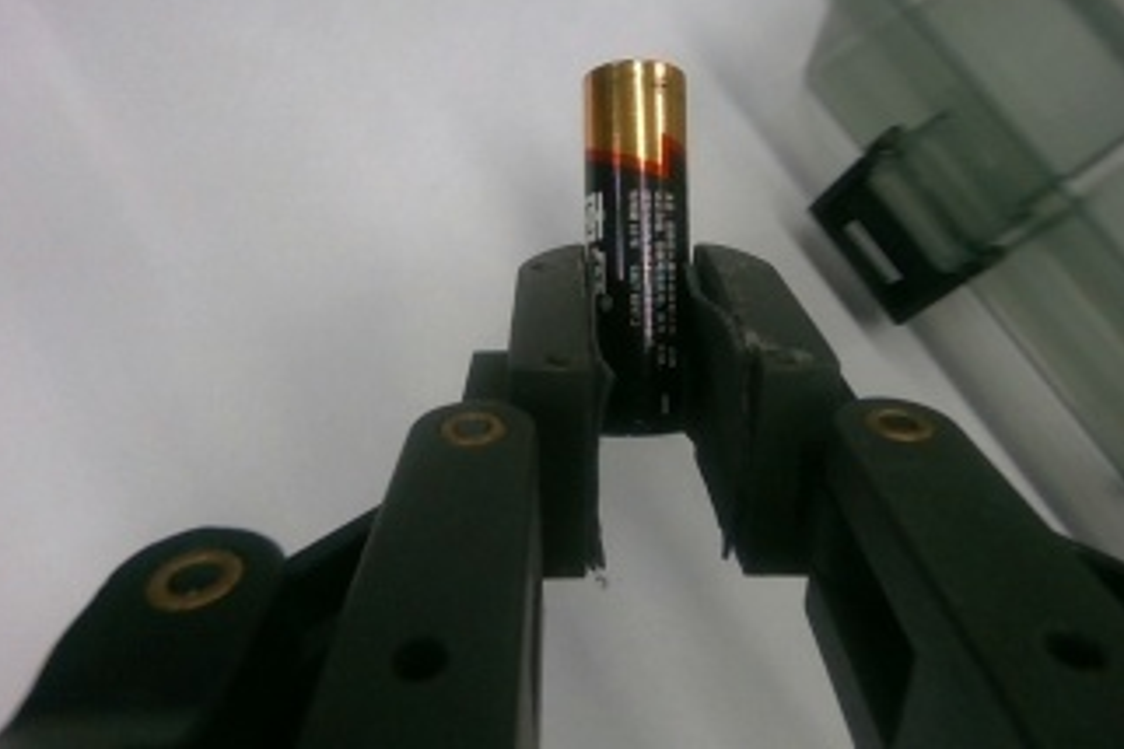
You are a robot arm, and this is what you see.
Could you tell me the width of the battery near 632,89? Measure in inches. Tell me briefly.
Best guess: 0.5 inches.
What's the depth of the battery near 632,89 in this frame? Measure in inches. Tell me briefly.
Depth: 4.0 inches.
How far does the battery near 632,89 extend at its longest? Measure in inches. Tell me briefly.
That's around 2.0 inches.
